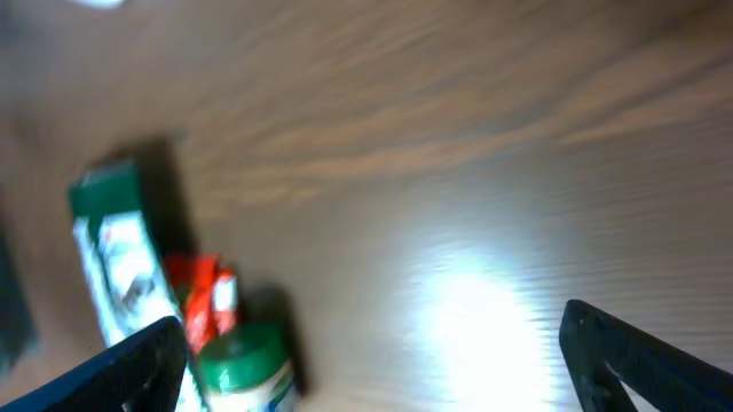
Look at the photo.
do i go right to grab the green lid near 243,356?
nope

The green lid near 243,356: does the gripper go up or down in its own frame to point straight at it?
down

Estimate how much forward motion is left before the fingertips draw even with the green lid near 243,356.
approx. 0.131 m

